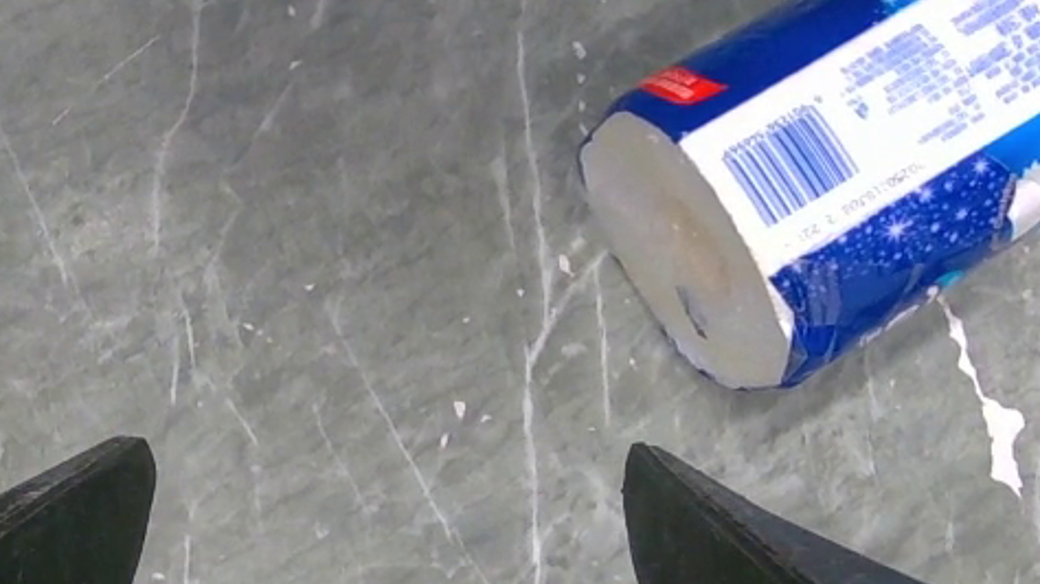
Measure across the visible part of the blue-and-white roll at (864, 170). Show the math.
Actual size ≈ 9.2 cm
Opposite edges: (767, 16), (939, 289)
Size in the image = sqrt((939 - 767)^2 + (289 - 16)^2) = 323 px
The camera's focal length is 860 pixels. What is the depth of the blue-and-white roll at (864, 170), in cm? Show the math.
Distance = focal length * actual size / size in the image = 860 * 9.2 / 323 = 24.5 cm
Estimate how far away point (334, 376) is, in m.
0.320
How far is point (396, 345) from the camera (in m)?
0.322
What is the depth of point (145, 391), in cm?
31.7
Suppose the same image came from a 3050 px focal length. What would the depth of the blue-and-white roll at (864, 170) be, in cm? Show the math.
Distance = focal length * actual size / size in the image = 3050 * 9.2 / 323 = 86.9 cm
